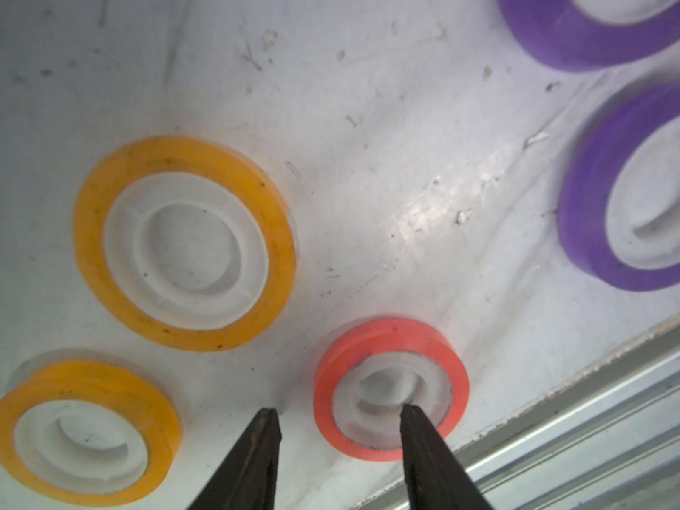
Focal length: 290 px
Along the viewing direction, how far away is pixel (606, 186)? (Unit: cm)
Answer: 8.0 cm
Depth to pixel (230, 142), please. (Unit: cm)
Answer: 6.8 cm
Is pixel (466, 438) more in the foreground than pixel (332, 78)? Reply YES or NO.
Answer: NO
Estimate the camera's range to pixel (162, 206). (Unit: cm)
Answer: 7.0 cm
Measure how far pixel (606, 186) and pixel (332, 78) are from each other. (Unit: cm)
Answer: 7.7 cm
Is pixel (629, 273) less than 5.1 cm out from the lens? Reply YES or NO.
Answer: NO
